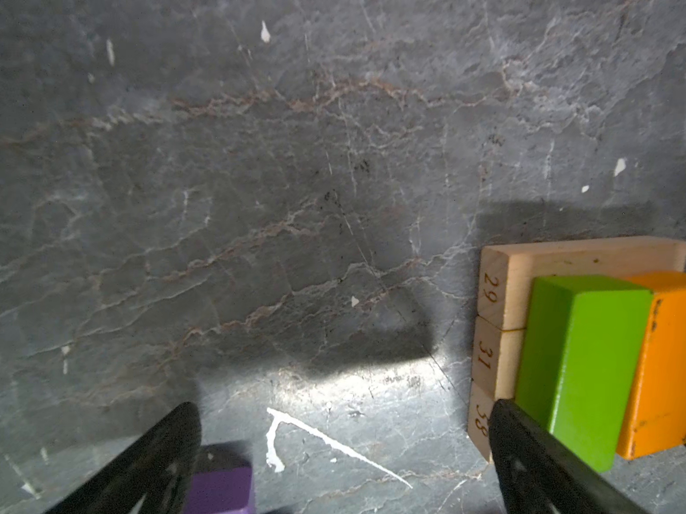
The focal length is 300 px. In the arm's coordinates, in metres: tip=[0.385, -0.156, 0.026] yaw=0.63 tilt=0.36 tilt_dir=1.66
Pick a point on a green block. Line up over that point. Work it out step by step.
Green block: at (587, 318)
Where the gripper would land: (335, 396)
Gap right in the picture ≈ 0.069 m
Gap up in the picture ≈ 0.032 m
Picture right, in the arm's axes = (cos(yaw), sin(yaw)) = (cos(0.63), sin(0.63)) = (0.808, 0.589)
Picture up, in the arm's axes = (-sin(yaw), cos(yaw)) = (-0.589, 0.808)
Move = gap right × picture right + gap up × picture up = 0.069 × (0.808, 0.589) + 0.032 × (-0.589, 0.808) = (0.037, 0.066) m
New position = tip + move = (0.385, -0.156) + (0.037, 0.066) = (0.422, -0.090) m
Distance to move = √(0.037² + 0.066²) = 0.076 m
Already lined up (within 0.02 m)? 0.076 ≥ 0.02, so no
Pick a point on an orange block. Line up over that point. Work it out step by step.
Orange block: at (685, 305)
Where the gripper would land: (335, 396)
Gap right in the picture ≈ 0.107 m
Gap up in the picture ≈ 0.033 m
Picture right, in the arm's axes = (cos(yaw), sin(yaw)) = (cos(0.63), sin(0.63)) = (0.808, 0.589)
Picture up, in the arm's axes = (-sin(yaw), cos(yaw)) = (-0.589, 0.808)
Move = gap right × picture right + gap up × picture up = 0.107 × (0.808, 0.589) + 0.033 × (-0.589, 0.808) = (0.067, 0.090) m
New position = tip + move = (0.385, -0.156) + (0.067, 0.090) = (0.452, -0.066) m
Distance to move = √(0.067² + 0.090²) = 0.112 m
Already lined up (within 0.02 m)? 0.112 ≥ 0.02, so no
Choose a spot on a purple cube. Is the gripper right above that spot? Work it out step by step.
Purple cube: at (220, 496)
Where the gripper would land: (335, 396)
Gap right in the picture ≈ -0.039 m
Gap up in the picture ≈ -0.023 m
Picture right, in the arm's axes = (cos(yaw), sin(yaw)) = (cos(0.63), sin(0.63)) = (0.808, 0.589)
Picture up, in the arm's axes = (-sin(yaw), cos(yaw)) = (-0.589, 0.808)
Move = gap right × picture right + gap up × picture up = -0.039 × (0.808, 0.589) + (-0.023) × (-0.589, 0.808) = (-0.018, -0.042) m
New position = tip + move = (0.385, -0.156) + (-0.018, -0.042) = (0.367, -0.198) m
Distance to move = √((-0.018)² + (-0.042)²) = 0.046 m
Lined up (within 0.02 m)? 0.046 ≥ 0.02, so no
